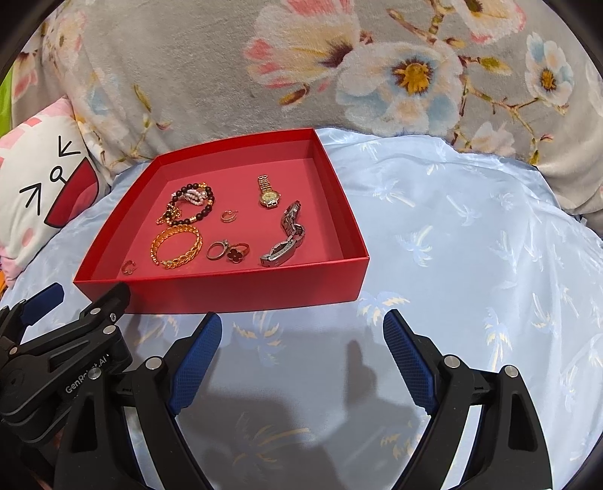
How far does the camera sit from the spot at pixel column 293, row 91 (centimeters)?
Roughly 31.2 cm.
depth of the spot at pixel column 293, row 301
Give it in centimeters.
Roughly 16.2 cm.
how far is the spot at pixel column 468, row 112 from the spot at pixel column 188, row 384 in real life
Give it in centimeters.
Roughly 50.1 cm.
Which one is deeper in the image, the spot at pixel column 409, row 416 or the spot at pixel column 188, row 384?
The spot at pixel column 409, row 416.
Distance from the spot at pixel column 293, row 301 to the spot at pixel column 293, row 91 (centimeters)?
Roughly 33.3 cm.
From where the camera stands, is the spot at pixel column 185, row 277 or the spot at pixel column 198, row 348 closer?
The spot at pixel column 198, row 348.
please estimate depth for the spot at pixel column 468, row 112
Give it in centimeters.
Roughly 28.2 cm.
